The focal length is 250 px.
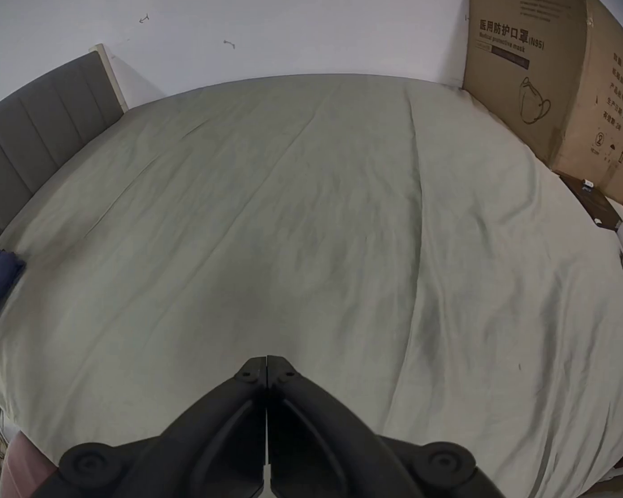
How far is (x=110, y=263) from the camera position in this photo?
26.3cm

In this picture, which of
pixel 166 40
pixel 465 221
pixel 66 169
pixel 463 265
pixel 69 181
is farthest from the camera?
pixel 166 40

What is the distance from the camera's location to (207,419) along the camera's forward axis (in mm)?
58

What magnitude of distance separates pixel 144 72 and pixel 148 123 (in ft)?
1.50

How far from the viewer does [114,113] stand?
0.78m

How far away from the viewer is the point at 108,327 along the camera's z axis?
205 mm

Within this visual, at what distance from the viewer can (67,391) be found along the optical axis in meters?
0.15

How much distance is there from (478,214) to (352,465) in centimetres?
35.8

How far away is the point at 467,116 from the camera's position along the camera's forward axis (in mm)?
562

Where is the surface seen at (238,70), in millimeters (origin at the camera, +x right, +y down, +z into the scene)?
(-255, -713, 821)

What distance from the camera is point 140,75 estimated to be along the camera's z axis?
77.3 cm

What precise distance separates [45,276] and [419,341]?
0.52m

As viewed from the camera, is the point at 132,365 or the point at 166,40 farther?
the point at 166,40

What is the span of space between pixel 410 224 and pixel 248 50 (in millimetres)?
928

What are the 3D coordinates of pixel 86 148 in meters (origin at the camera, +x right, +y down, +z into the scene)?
(-0.768, -0.370, 0.605)

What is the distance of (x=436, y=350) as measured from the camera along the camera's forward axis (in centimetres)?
19.9

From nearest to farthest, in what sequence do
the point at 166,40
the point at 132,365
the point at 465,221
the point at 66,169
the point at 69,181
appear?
the point at 132,365
the point at 465,221
the point at 69,181
the point at 66,169
the point at 166,40

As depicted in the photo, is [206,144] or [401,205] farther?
[206,144]

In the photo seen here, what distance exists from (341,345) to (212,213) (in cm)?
23.0

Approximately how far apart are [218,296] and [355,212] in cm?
18.7

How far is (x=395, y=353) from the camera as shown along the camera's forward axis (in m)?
0.20

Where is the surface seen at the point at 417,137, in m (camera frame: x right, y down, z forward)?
(0.215, -0.215, 0.447)

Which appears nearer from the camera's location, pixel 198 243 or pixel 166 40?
pixel 198 243
